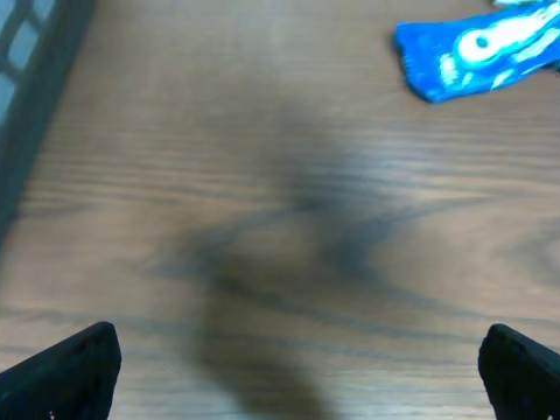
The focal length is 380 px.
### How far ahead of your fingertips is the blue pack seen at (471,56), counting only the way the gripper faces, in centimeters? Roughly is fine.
Around 19 centimeters to go.

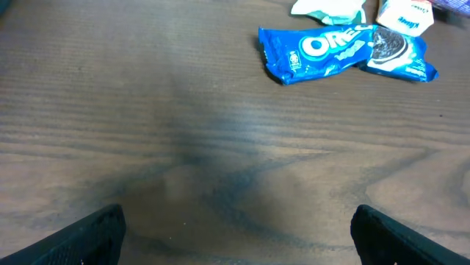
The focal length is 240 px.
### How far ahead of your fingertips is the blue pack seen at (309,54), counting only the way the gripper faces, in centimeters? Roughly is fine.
Around 15 centimeters to go.

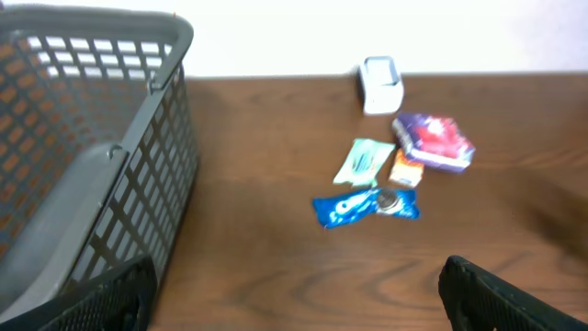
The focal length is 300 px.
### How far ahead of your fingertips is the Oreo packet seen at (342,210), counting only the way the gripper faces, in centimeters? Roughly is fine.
Around 37 centimeters to go.

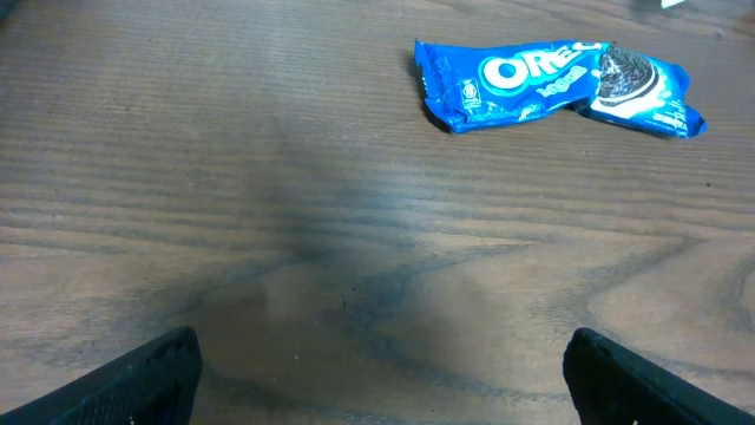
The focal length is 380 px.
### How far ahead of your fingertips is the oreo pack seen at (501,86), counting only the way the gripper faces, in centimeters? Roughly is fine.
Around 16 centimeters to go.

